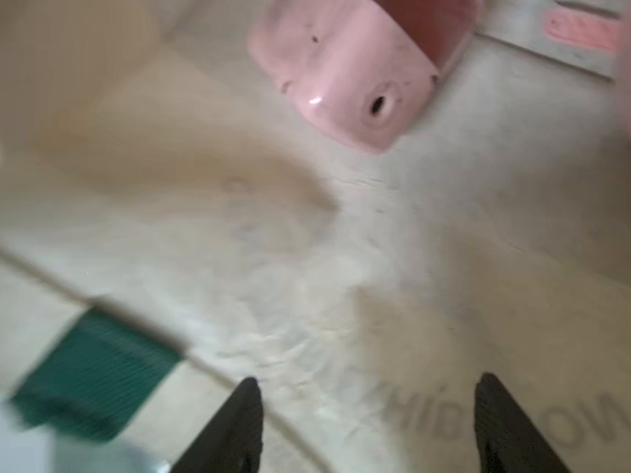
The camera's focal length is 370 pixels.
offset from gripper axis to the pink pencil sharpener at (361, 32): Right by 1 millimeter, then up by 78 millimeters.
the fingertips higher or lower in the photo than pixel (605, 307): Lower.
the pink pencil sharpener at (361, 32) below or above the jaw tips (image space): Above.
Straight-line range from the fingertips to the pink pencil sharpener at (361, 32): 98 millimeters.
